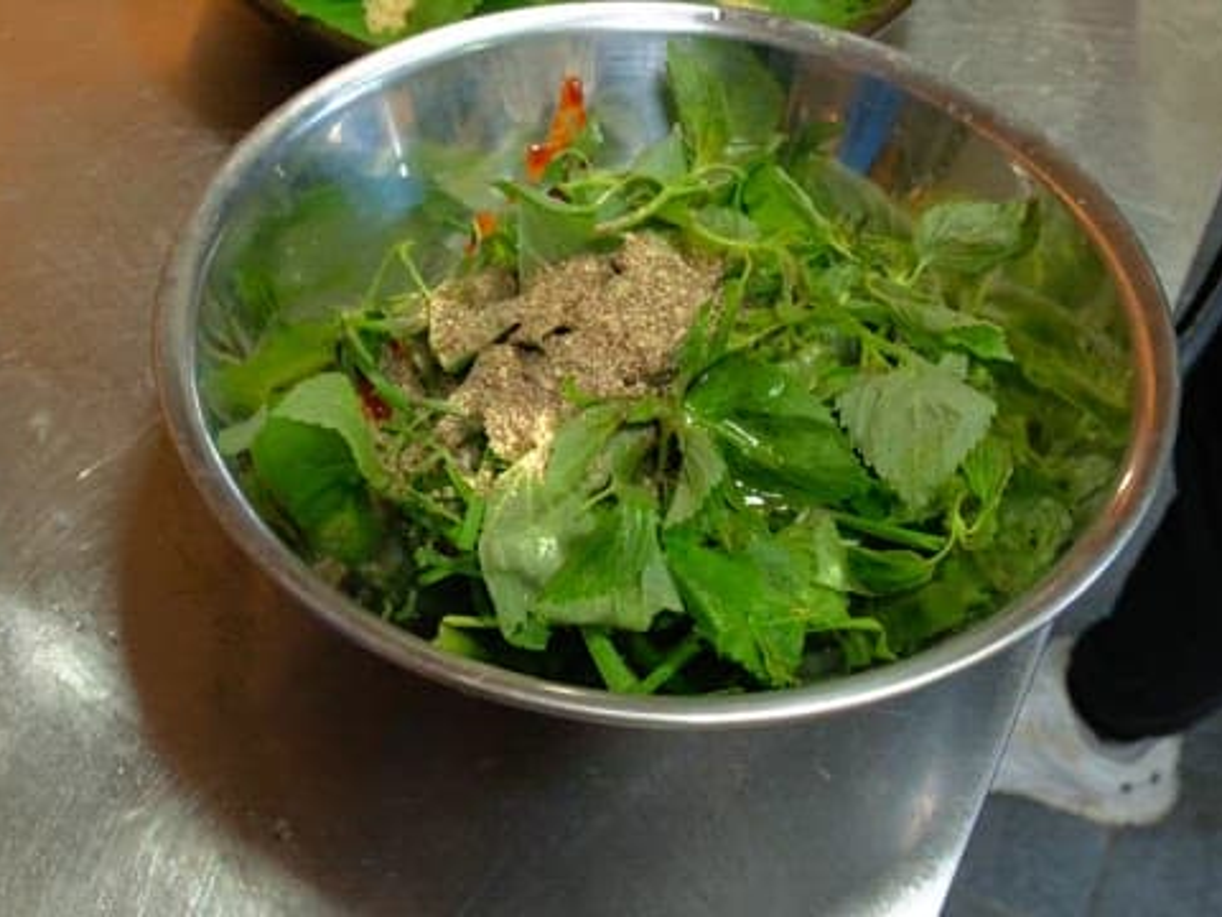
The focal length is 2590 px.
Question: Depth estimate for the white shoe near x=1083, y=757, please.
Answer: 1.72 m.

